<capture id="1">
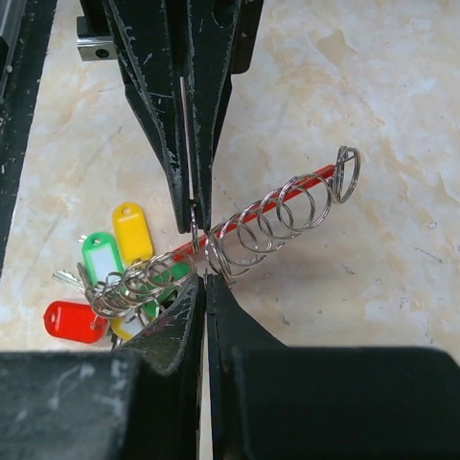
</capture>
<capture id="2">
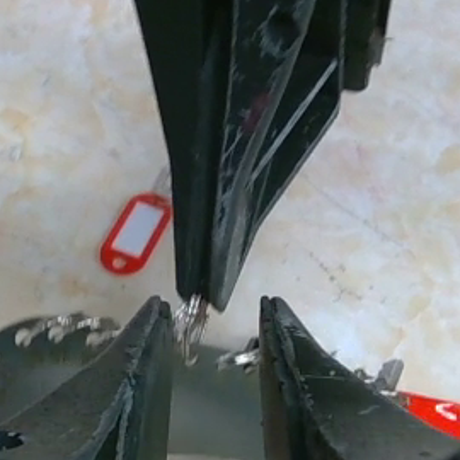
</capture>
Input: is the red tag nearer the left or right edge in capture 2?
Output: left
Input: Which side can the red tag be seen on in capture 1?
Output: left
